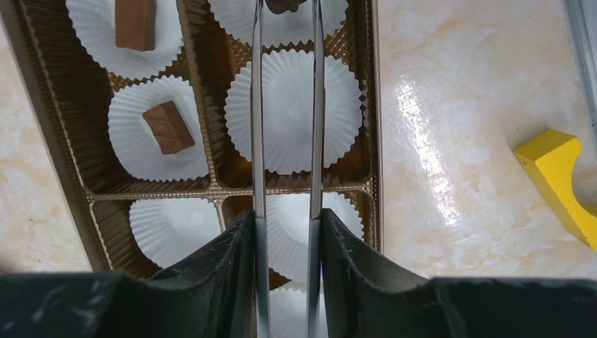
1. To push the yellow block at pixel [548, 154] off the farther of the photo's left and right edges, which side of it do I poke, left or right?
Right.
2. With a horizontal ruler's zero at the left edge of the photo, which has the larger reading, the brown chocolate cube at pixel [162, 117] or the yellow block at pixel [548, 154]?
The yellow block.
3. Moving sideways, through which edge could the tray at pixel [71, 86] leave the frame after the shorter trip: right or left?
Left.
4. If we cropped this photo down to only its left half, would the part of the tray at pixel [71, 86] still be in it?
Yes.
